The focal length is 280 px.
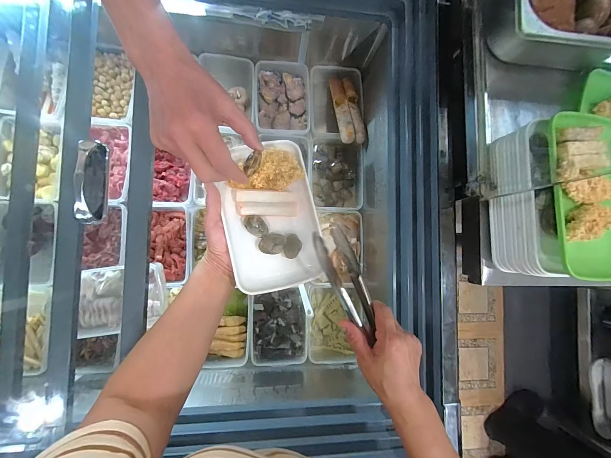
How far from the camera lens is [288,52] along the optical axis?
2.425 ft

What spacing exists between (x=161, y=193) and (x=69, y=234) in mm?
255

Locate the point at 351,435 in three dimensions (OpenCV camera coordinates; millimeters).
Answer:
(76, 344, 468)

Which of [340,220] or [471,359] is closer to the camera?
[340,220]

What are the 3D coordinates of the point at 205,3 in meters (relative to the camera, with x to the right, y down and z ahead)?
(-0.188, -0.426, 0.530)

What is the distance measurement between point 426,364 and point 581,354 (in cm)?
126.3

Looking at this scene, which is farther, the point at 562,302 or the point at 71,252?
the point at 562,302

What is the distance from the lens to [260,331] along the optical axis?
649 millimetres

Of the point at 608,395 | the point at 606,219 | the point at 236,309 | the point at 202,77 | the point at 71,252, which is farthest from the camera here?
the point at 608,395

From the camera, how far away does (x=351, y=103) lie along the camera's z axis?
27.19 inches

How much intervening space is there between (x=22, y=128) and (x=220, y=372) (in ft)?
1.838

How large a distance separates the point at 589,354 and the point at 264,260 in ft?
5.086

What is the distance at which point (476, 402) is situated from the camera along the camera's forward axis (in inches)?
50.09

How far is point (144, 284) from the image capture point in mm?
406

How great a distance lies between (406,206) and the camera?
20.12 inches

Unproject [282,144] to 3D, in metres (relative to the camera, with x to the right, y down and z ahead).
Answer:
(-0.035, -0.126, 0.420)

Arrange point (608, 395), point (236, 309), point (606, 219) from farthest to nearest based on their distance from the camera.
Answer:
point (608, 395) > point (236, 309) > point (606, 219)

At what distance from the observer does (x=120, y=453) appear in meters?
0.230

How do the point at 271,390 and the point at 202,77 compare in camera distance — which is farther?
the point at 271,390

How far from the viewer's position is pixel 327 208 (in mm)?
668

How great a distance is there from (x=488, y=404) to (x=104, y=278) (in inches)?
62.65

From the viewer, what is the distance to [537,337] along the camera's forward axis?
1.386m

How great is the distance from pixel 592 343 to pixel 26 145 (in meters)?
1.901
